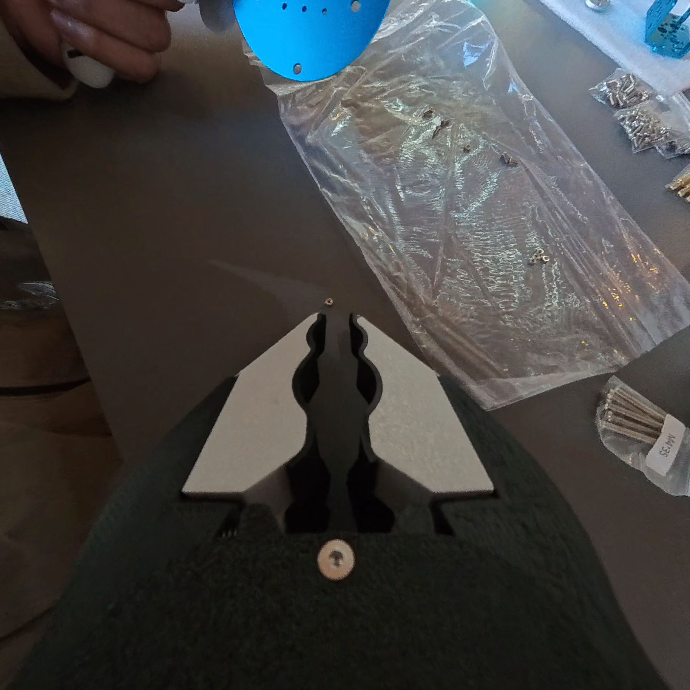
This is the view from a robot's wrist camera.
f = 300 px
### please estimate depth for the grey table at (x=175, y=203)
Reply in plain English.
179 millimetres, roughly.

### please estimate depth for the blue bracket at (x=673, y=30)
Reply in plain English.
270 millimetres, roughly.

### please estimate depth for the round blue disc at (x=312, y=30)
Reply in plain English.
147 millimetres, roughly.

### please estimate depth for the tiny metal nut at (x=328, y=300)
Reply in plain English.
166 millimetres, roughly.

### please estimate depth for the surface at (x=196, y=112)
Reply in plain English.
203 millimetres, roughly.

